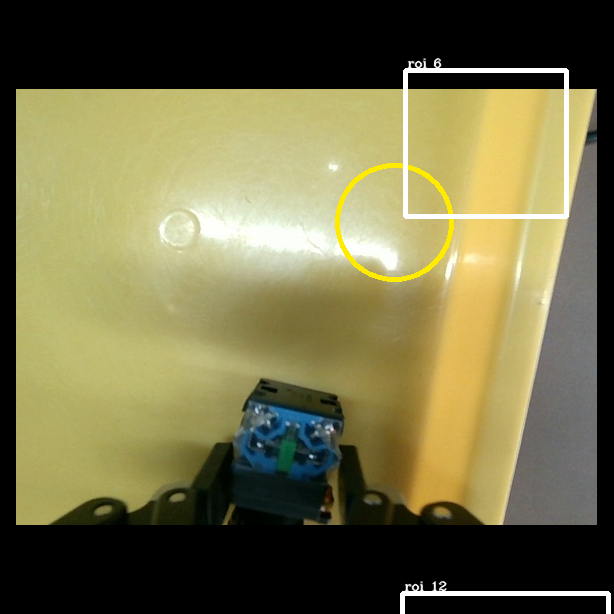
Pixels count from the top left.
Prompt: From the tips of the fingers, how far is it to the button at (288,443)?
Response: about 41 mm

